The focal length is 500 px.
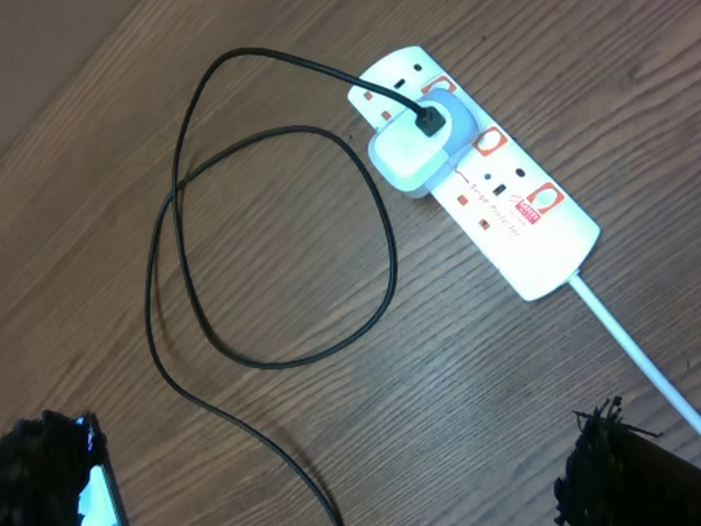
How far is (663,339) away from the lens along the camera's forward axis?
325 mm

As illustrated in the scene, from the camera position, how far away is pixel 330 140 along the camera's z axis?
417 mm

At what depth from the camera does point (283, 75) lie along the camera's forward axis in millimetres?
438

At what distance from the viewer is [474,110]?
357 millimetres

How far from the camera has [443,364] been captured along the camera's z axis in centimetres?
36.9

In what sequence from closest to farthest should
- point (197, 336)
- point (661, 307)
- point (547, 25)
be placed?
point (661, 307)
point (547, 25)
point (197, 336)

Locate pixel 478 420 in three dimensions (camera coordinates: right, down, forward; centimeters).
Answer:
(9.0, 11.0, 35.7)

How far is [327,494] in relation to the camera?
387 millimetres

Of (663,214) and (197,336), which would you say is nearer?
(663,214)

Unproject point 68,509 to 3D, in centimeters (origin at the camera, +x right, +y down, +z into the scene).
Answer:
(-5.0, 4.4, 8.7)

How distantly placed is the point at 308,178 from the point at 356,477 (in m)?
0.239

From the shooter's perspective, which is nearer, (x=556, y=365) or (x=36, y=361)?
(x=556, y=365)

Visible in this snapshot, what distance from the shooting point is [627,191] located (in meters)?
0.339

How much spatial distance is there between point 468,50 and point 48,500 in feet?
1.284

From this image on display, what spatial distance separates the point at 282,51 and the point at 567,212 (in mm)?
277

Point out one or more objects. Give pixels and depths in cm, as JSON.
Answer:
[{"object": "white adapter", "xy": [409, 152], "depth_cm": 33.2}]

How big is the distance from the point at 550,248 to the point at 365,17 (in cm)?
24.4

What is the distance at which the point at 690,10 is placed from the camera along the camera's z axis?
33.7 cm
